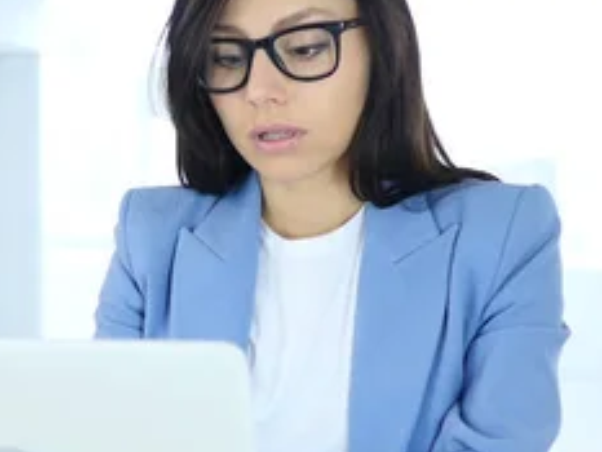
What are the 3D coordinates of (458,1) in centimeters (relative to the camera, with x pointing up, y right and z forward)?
(43, 30, 396)

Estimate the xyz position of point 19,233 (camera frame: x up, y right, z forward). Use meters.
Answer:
(-0.02, -0.59, 4.28)

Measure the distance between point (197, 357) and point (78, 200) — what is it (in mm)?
2767

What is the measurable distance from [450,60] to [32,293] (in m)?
1.01

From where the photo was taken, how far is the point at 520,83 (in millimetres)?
3918

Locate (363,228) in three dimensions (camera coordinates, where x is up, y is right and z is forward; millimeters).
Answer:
(-3, 73, 2451)

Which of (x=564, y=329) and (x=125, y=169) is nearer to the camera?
(x=564, y=329)

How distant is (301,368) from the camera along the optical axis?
7.82 feet

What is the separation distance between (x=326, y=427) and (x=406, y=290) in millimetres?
180

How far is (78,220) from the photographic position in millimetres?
4217

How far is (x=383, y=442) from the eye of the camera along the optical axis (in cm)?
227

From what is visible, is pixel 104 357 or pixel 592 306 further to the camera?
pixel 592 306

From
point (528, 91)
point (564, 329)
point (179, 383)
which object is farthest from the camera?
point (528, 91)

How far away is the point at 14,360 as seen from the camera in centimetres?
151

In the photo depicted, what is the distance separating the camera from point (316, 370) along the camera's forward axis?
2378 mm

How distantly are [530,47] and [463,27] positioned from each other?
14 centimetres

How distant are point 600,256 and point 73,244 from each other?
1.07m

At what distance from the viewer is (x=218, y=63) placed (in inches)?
93.9

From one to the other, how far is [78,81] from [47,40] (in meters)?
0.11

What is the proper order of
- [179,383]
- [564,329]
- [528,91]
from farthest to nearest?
[528,91]
[564,329]
[179,383]

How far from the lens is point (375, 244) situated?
2352 millimetres

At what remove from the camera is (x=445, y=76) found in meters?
3.94

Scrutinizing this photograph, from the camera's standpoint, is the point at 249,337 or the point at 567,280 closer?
the point at 249,337
